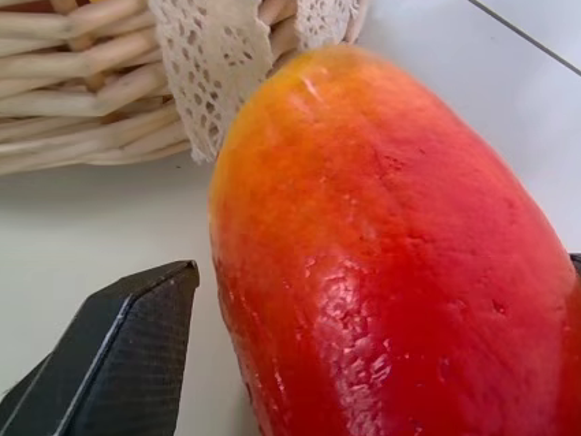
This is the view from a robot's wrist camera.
Estimate, in the real 3D scene, the distance from the spot at pixel (475, 28) to the mango at (406, 339). Answer in inches. Number only. Answer: 6.8
Estimate, in the real 3D scene, the distance from the spot at pixel (578, 197) to the spot at pixel (455, 390). Answer in inches. Number only. Answer: 4.4
Estimate, in the real 3D scene, the distance from the spot at pixel (319, 239) to the spot at pixel (365, 129). Answer in inches. Number only. Answer: 0.8
Estimate, in the real 3D scene, the distance from the spot at pixel (490, 423) to the spot at pixel (294, 4). Answer in inches. Number only. Answer: 4.2
Tell me the distance from the camera to the mango at (406, 339). Answer in inches. Number only. Answer: 2.6
Is it the spot at pixel (365, 129) or the spot at pixel (578, 197) that's closer to the camera? Answer: spot at pixel (365, 129)
